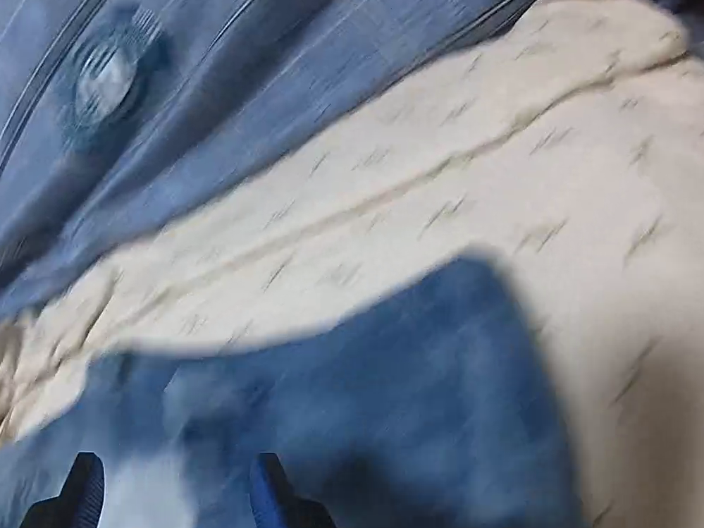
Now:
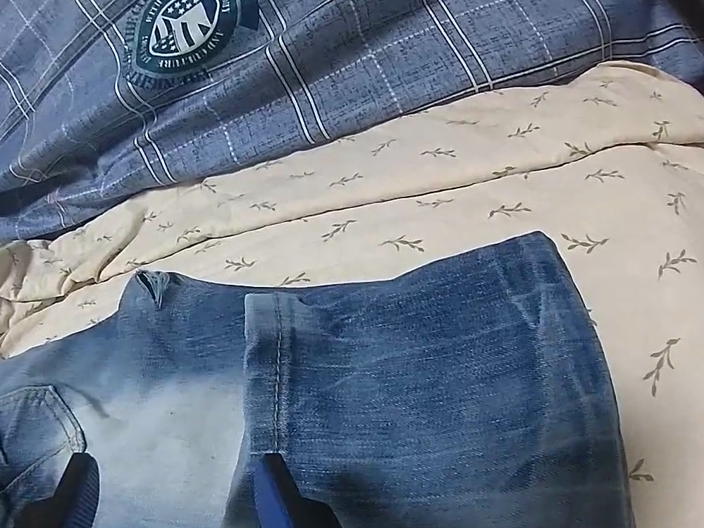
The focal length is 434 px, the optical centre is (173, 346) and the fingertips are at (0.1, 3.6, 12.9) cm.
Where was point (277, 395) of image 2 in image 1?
[213, 468]
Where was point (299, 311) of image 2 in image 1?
[225, 385]
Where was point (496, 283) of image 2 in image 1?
[410, 338]
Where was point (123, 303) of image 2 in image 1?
[84, 391]
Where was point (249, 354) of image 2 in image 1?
[183, 434]
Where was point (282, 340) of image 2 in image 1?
[212, 418]
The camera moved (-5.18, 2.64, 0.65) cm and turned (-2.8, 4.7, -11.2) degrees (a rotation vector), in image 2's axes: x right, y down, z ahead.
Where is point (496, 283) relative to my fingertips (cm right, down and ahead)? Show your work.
Same point in image 1: (410, 338)
Lens distortion: too large to triangulate
Depth by eye ≈ 13.0 cm
Right of the camera ≈ 12.3 cm
Down from the camera ≈ -2.4 cm
Offset = (right, down, depth) - fingertips = (12.3, -2.4, 13.0) - (0.1, 3.6, 12.9) = (12.2, -6.0, 0.1) cm
Is that point where the fingertips would close? no
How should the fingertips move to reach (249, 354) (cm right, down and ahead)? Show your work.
Same point in image 1: (183, 434)
Lens distortion: small
With the camera's turn undone = (183, 434) rotated by (2.8, -4.7, 11.2) degrees = (133, 409)
Disparity in x = 133 - 249 = -116 px
Pixels from centre = 133 - 173 = -40 px
Depth = (focal length · move right - pixels from centre · move ahead) / disparity = (434 · (-5.18) - (-40) · 0.65) / (-116) = (-2248.12 - (-26)) / (-116) = -2222.12 / (-116) = 19.2 cm
Right of the camera = (x - centre x) · depth / focal length = (249 - 173) · 19.2 / 434 = 3.4 cm
Down from the camera = (y - centre y) · depth / focal length = (354 - 346) · 19.2 / 434 = 0.4 cm
Offset = (right, down, depth) - fingertips = (3.4, 0.4, 19.2) - (0.1, 3.6, 12.9) = (3.3, -3.2, 6.3) cm
Is that point where the fingertips would close? no
